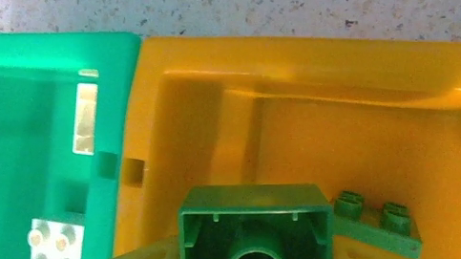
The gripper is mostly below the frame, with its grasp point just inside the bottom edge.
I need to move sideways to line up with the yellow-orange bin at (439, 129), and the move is 6.6 centimeters right.
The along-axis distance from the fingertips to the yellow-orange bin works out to 5.1 centimeters.
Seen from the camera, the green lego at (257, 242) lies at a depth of 7.5 centimeters.
